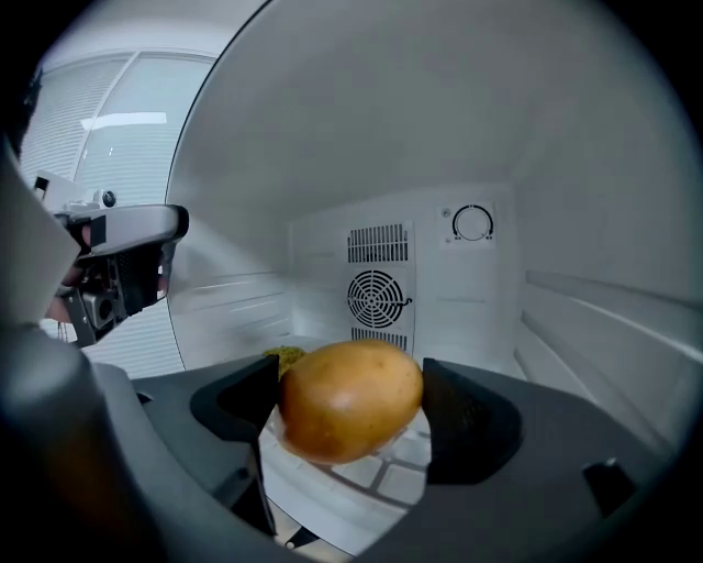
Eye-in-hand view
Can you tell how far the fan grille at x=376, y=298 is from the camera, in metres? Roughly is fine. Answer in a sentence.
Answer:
In camera coordinates, the fan grille at x=376, y=298 has a depth of 0.22 m.
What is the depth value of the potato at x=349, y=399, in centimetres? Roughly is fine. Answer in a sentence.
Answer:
The z-distance from the camera to the potato at x=349, y=399 is 6 cm.
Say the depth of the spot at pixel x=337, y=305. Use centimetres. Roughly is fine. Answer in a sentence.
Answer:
In this image, the depth of the spot at pixel x=337, y=305 is roughly 27 cm.
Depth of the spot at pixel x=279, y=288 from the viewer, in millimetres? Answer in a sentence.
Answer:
The camera sees the spot at pixel x=279, y=288 at a depth of 292 mm.
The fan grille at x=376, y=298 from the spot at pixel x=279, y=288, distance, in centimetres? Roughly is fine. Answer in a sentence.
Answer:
A straight line from the fan grille at x=376, y=298 to the spot at pixel x=279, y=288 would be 18 cm long.
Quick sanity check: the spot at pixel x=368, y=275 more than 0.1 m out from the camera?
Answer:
Yes.
